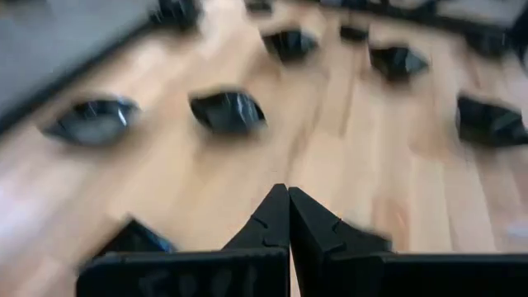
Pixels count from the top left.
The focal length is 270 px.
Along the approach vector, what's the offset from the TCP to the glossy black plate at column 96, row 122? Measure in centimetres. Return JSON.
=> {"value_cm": 23.0}
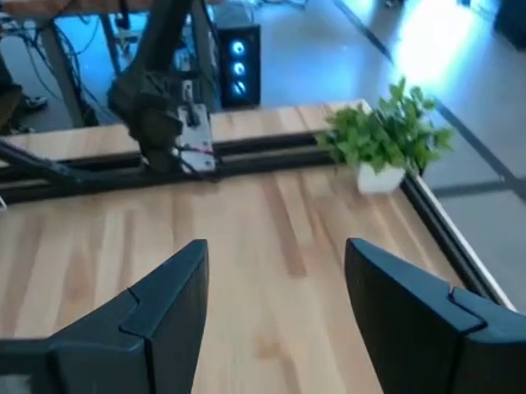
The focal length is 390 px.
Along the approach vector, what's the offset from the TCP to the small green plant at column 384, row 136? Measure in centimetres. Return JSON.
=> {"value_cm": 39.1}
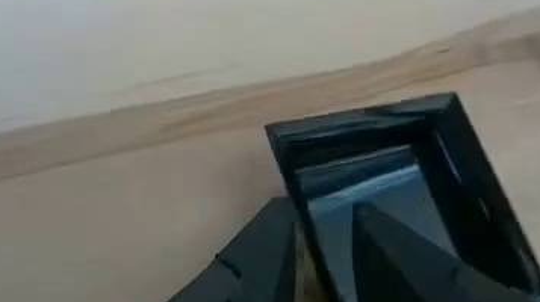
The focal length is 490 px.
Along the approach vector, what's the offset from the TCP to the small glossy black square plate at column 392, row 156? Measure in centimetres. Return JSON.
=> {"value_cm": 2.8}
